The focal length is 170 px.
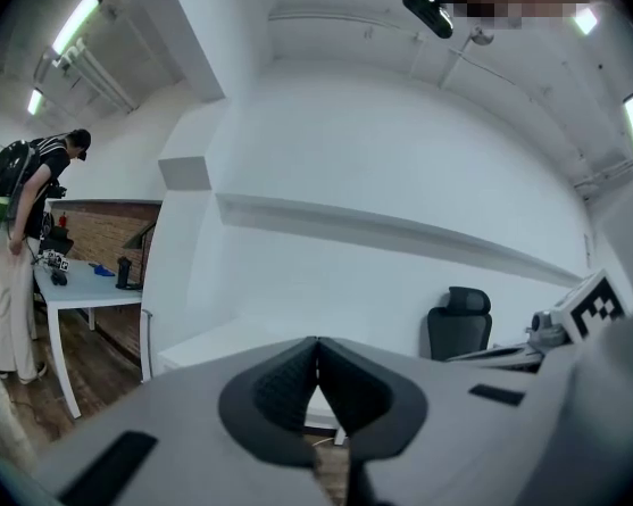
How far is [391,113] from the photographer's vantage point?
1.018 metres

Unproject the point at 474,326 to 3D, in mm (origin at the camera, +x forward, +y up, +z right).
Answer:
(821, -483, 1024)

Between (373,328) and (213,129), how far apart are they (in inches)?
60.93

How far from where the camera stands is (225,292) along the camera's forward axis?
1003mm

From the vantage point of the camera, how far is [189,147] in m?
0.794

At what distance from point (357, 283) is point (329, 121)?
110.3cm

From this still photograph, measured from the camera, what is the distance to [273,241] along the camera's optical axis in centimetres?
105.1

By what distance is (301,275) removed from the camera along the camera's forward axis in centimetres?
101.5

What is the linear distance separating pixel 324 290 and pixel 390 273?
423mm

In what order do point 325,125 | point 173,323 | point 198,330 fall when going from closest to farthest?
point 173,323
point 198,330
point 325,125

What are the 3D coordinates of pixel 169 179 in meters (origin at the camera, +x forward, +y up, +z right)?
(0.885, 0.488, -0.970)

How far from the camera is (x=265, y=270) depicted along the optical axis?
40.29 inches

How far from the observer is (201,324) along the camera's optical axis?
93.0 cm

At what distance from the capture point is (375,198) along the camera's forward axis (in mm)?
916

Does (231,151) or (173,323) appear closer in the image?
(173,323)

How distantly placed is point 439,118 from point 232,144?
1.635m

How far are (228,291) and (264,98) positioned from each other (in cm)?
147.5

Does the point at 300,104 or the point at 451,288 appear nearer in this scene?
the point at 451,288

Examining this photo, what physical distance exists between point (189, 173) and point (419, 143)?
1529 mm

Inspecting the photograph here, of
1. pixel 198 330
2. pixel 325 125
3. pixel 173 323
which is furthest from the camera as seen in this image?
pixel 325 125

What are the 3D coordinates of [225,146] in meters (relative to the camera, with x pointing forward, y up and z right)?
(0.926, 0.686, -0.585)

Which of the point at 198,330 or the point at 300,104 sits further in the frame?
the point at 300,104

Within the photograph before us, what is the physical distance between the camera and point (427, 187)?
926 millimetres
